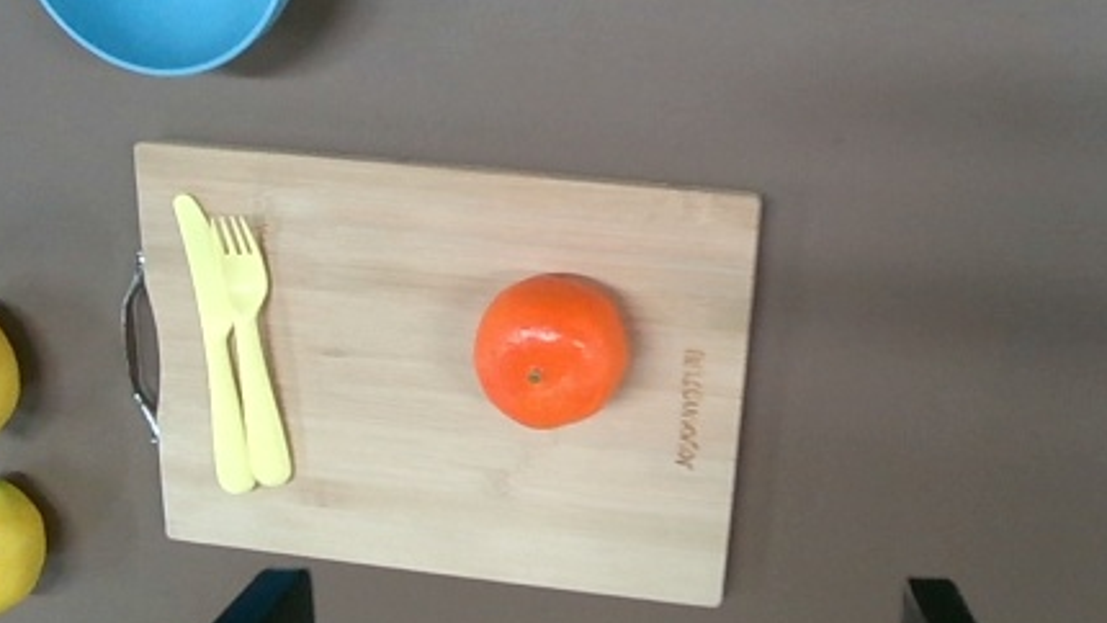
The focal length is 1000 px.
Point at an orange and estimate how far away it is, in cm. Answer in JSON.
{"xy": [552, 341], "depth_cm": 47.5}
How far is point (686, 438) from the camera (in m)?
0.543
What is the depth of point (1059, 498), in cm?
54.3
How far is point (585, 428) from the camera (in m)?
0.546
